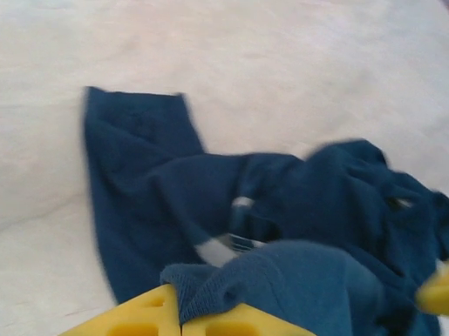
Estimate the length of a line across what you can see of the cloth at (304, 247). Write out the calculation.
Actual size ≈ 36.7 cm
Opposite edges: (91, 195), (426, 278)
Size in pixels = √((426 - 91)² + (278 - 195)²) = 345 px
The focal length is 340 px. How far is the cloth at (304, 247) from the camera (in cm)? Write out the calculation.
Distance from the camera = focal length · actual size / size in pixels = 340 · 36.7 / 345 = 36.2 cm
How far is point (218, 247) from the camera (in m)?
0.34
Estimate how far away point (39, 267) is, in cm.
33.8
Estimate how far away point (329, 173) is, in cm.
39.1
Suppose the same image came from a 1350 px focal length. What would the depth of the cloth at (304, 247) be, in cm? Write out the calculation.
Distance from the camera = focal length · actual size / size in pixels = 1350 · 36.7 / 345 = 143.6 cm
